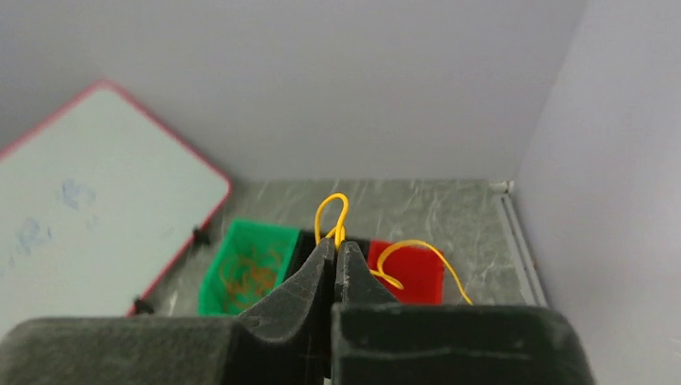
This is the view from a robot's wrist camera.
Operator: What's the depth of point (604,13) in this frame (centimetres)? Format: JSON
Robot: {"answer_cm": 54.6}
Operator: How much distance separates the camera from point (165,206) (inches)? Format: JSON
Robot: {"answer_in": 28.4}
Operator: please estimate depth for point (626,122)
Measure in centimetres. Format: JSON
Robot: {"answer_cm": 50.1}
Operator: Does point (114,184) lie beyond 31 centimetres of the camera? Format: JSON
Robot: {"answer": true}
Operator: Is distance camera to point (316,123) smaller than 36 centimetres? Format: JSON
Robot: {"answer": false}
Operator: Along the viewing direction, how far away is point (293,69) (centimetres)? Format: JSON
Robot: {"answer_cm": 69.2}
